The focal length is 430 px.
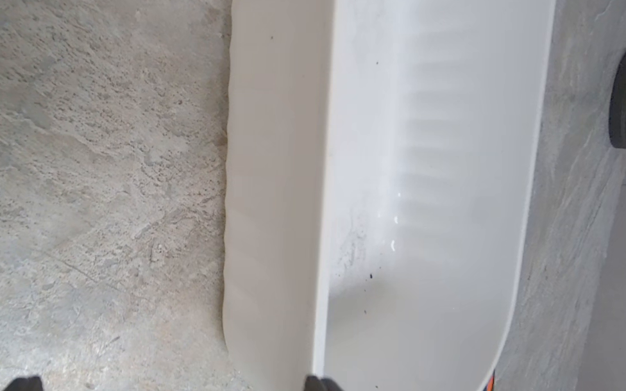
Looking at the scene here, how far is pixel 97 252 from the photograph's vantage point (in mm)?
146

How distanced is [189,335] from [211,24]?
12.5 centimetres

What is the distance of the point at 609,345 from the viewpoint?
716 mm

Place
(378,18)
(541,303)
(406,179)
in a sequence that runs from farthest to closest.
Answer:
(541,303) → (406,179) → (378,18)

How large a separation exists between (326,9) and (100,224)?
0.337ft

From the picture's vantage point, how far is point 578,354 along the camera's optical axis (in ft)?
2.264

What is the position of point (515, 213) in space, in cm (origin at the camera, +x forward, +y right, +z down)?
(27.4, 10.0, 0.6)

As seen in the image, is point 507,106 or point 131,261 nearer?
point 131,261

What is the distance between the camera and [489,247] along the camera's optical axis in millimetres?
280

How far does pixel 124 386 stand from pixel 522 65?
0.774 feet

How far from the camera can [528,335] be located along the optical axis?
0.532 metres

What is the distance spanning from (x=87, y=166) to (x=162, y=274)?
0.181 ft

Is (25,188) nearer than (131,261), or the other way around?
(25,188)

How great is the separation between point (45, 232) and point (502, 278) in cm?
23.9

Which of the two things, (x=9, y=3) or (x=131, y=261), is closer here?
(x=9, y=3)

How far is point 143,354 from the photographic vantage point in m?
0.172

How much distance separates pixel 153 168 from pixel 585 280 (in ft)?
2.043

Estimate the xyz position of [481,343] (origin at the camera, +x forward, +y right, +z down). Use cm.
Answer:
(27.7, 8.2, 7.2)

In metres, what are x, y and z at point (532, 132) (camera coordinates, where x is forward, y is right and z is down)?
(0.261, 0.105, -0.032)

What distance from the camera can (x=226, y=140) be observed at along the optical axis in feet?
0.597

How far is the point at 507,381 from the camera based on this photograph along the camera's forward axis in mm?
508

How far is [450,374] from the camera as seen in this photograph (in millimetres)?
265

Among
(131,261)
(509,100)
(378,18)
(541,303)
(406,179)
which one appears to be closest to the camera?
(131,261)
